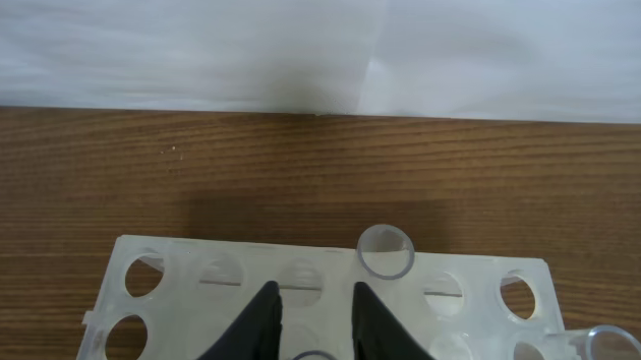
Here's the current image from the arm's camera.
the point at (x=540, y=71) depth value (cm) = 24.4
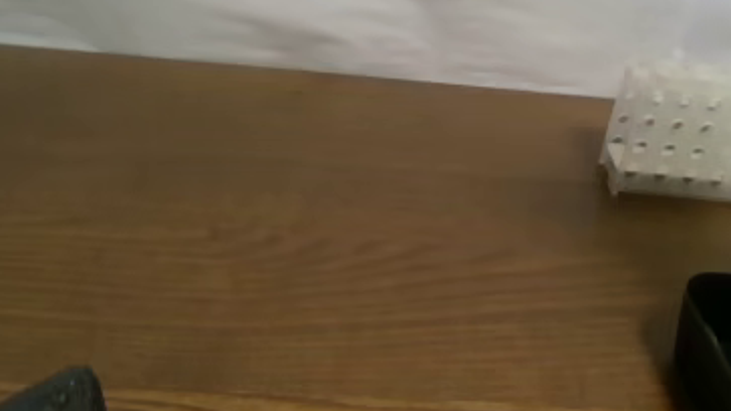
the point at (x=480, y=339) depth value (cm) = 34.6
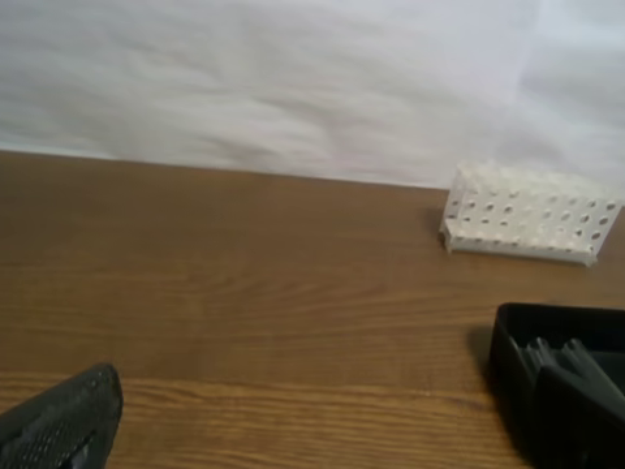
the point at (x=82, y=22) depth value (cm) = 52.8
